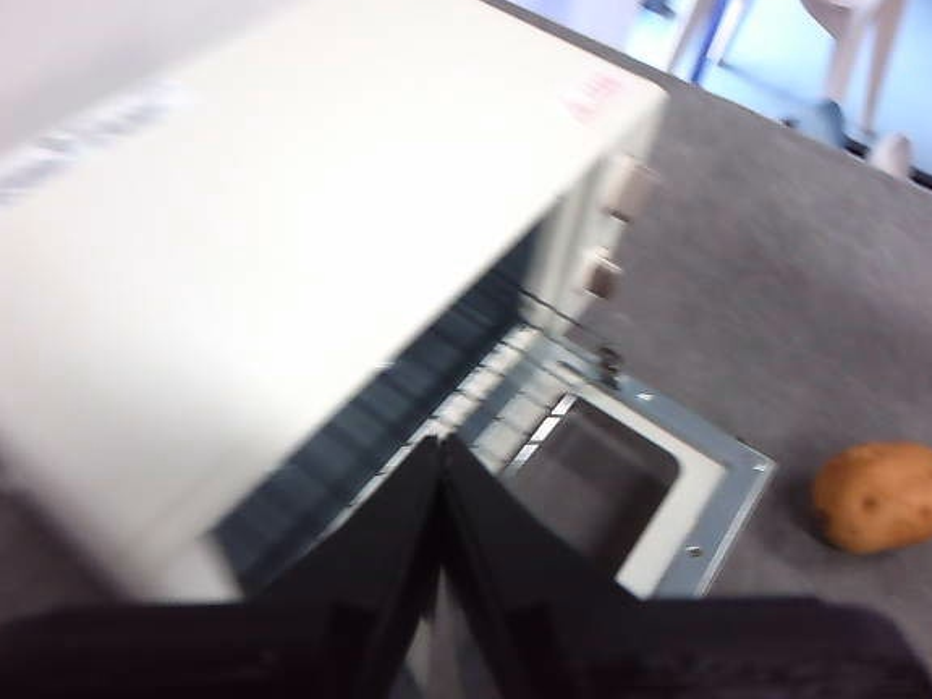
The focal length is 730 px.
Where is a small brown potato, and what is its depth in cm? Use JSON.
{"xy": [877, 495], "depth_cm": 43.1}
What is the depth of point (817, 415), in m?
0.526
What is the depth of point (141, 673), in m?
0.052
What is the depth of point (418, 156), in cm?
35.7
